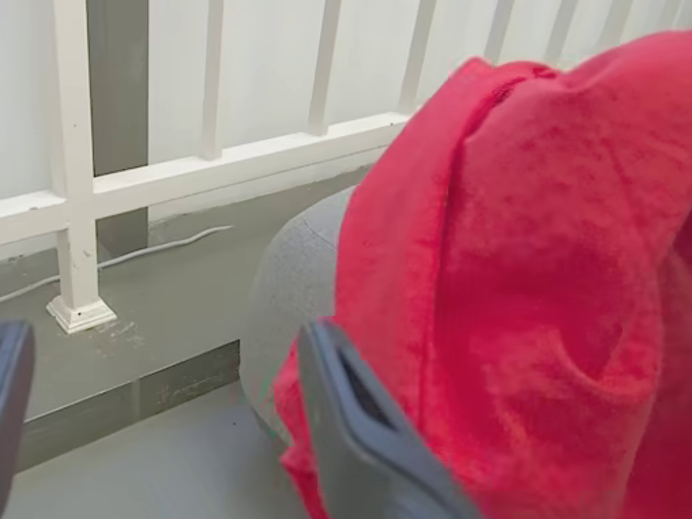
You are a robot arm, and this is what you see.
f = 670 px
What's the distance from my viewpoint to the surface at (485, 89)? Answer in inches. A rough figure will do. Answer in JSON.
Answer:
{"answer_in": 8}
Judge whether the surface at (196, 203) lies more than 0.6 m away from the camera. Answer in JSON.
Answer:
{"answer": true}
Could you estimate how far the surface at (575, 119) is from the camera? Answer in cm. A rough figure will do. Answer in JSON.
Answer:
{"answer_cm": 18}
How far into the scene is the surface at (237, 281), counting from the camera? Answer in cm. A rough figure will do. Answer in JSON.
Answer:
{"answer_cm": 98}
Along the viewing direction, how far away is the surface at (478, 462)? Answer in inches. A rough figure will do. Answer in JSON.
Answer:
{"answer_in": 7}
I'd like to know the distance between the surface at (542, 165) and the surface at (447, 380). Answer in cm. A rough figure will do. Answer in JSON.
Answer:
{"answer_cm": 6}
